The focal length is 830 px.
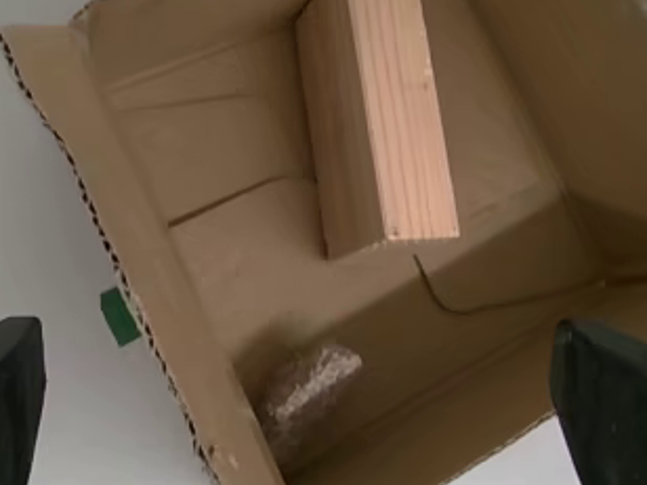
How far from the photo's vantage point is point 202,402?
0.682 ft

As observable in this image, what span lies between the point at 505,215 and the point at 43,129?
0.770 ft

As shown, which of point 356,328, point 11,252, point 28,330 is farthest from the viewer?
point 356,328

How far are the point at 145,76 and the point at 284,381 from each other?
15.2cm

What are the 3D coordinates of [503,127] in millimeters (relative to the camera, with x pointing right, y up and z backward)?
(92, 60, -443)

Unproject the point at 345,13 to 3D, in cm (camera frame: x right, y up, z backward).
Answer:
(0.8, 9.8, -35.5)

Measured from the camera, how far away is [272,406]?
1.120ft

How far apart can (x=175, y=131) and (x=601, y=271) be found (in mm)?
236

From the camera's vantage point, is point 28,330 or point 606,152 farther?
point 606,152

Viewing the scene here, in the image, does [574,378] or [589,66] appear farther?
[589,66]

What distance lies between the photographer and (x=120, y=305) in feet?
1.186

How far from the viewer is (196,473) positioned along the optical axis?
1.195 ft

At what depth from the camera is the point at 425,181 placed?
1.144ft

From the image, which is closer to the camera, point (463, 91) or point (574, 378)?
point (574, 378)

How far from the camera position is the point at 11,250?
1.140 ft

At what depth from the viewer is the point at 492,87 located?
44.4 centimetres

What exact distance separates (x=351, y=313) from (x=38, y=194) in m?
0.156

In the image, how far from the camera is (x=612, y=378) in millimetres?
95

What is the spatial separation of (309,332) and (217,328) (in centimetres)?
4.4

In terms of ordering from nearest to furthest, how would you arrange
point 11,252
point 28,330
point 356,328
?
point 28,330
point 11,252
point 356,328

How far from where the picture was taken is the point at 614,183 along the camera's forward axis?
0.417 meters

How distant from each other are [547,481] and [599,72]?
20.1cm

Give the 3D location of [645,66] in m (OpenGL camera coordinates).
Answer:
(0.137, 0.076, -0.369)
